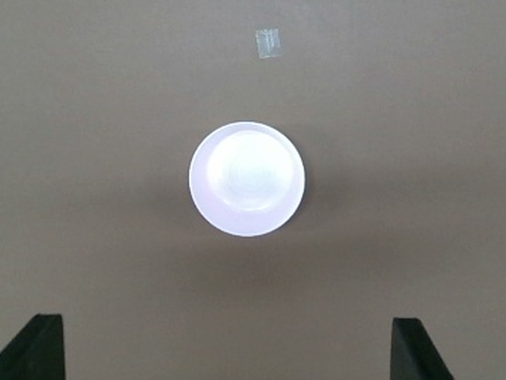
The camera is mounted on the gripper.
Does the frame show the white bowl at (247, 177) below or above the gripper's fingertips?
above

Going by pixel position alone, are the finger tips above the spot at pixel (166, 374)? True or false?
true

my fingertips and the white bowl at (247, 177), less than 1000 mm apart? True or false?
true

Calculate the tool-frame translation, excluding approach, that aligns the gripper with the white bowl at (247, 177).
10 mm left, 42 mm down

